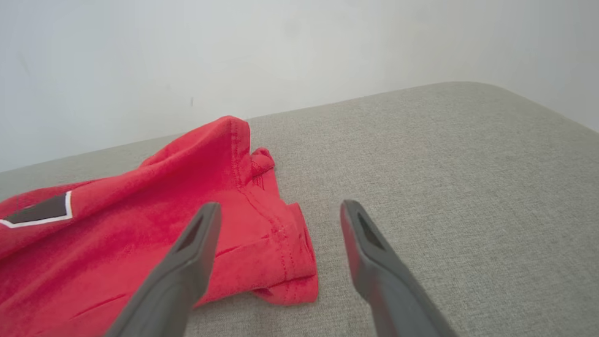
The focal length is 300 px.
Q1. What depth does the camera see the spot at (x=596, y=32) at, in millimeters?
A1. 593

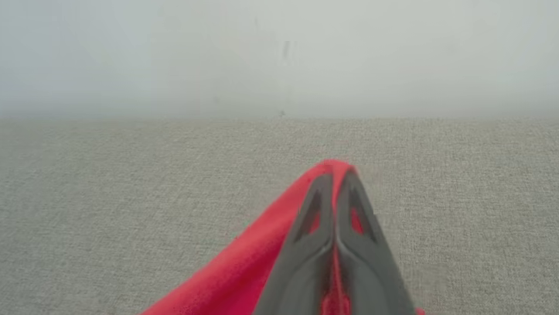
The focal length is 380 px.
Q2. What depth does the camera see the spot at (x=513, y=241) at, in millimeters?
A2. 195

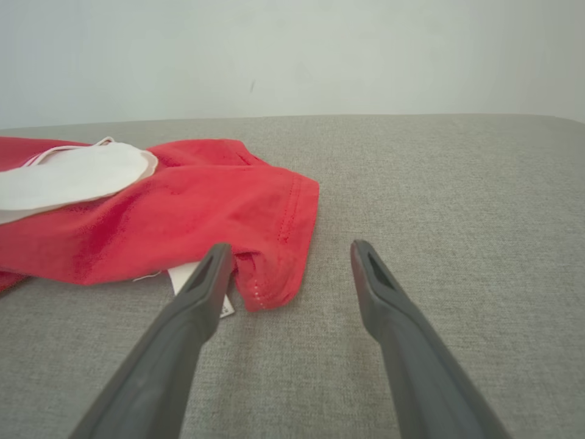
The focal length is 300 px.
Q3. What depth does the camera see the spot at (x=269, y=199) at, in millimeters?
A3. 176

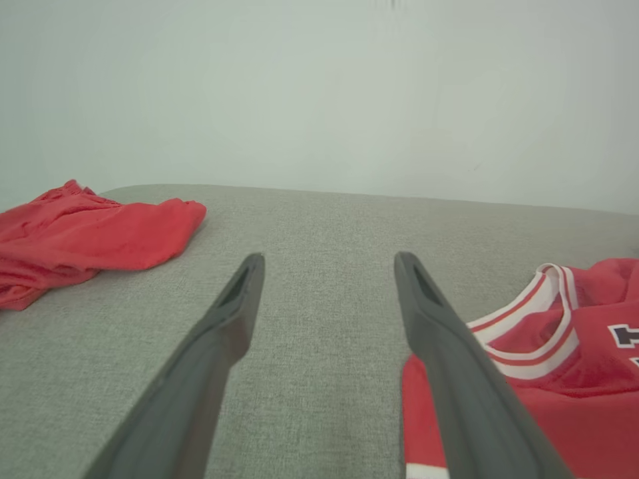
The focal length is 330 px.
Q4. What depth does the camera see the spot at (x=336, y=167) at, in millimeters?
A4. 617

